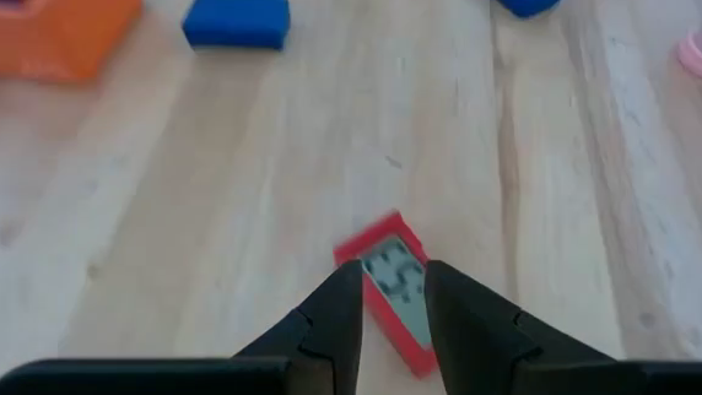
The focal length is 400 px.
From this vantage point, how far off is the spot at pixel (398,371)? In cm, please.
16.0 centimetres.
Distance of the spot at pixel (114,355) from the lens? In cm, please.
16.5 centimetres.
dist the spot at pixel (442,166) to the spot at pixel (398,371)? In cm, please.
10.5 centimetres.
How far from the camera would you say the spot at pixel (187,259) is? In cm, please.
18.6 centimetres.
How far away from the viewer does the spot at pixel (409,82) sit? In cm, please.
24.1 centimetres.
